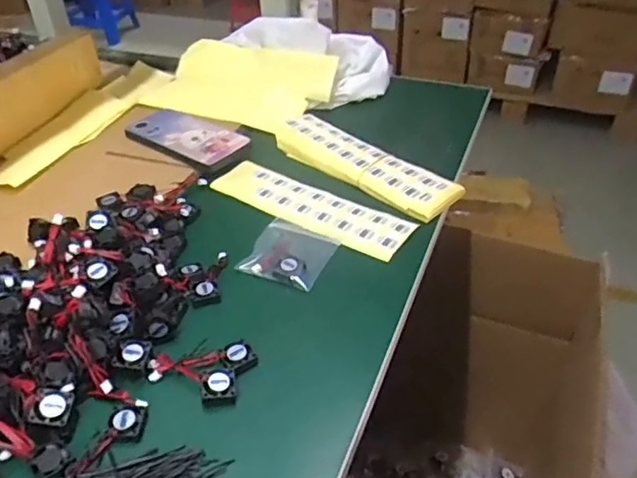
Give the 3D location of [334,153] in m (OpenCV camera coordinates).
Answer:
(0.018, -0.101, 0.664)

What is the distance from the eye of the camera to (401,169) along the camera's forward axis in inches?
24.87

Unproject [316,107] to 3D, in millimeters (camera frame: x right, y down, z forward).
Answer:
(-3, -178, 767)

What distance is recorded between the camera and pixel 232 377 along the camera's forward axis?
43.9 centimetres

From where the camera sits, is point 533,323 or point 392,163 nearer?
point 392,163

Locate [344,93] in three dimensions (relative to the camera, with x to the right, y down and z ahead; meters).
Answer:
(0.036, -0.200, 0.777)

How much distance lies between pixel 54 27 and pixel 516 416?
3.368 feet

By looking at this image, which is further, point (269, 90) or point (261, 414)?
point (269, 90)

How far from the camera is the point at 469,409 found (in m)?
1.035

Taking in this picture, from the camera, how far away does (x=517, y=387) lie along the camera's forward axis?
3.119 feet

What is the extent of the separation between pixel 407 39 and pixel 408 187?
138.4 cm

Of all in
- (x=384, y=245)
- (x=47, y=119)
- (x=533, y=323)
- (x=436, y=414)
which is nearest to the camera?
(x=384, y=245)

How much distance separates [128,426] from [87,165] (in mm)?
366

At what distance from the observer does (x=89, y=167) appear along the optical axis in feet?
2.180

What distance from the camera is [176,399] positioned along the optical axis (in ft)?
1.422

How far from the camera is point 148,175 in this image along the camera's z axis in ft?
2.116

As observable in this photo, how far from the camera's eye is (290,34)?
2.544 ft

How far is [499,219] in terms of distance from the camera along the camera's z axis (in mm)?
1095

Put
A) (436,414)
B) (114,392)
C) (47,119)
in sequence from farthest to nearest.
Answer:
1. (436,414)
2. (47,119)
3. (114,392)

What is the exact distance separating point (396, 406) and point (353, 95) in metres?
0.619

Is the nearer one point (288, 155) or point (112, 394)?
point (112, 394)

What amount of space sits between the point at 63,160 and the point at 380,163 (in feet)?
1.243

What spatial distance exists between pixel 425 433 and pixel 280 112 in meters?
0.688
